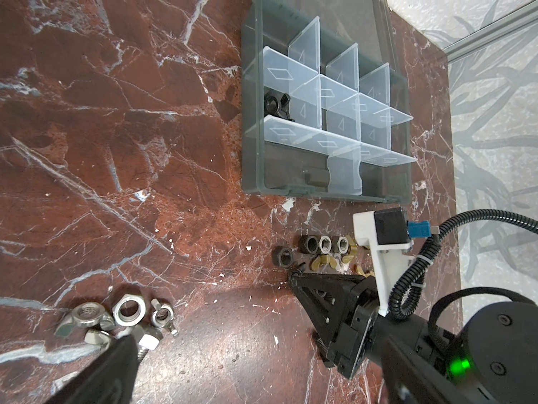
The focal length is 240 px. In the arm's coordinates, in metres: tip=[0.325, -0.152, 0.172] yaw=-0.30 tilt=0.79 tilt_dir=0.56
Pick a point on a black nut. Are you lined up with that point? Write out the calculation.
Black nut: at (283, 258)
Spot straight below the gripper: (165, 286)
Gap right in the image ≈ 0.139 m
Gap up in the image ≈ 0.020 m
Image right, in the arm's axes = (cos(yaw), sin(yaw)) = (cos(-0.30), sin(-0.30)) = (0.955, -0.296)
Image up, in the arm's axes = (-sin(yaw), cos(yaw)) = (0.296, 0.955)
Move = gap right × image right + gap up × image up = 0.139 × (0.955, -0.296) + 0.020 × (0.296, 0.955) = (0.139, -0.022) m
Goal = tip + move = (0.325, -0.152) + (0.139, -0.022) = (0.464, -0.174) m
Length of the move = √(0.139² + (-0.022)²) = 0.141 m
Lined up (within 0.02 m)? 0.141 ≥ 0.02, so no
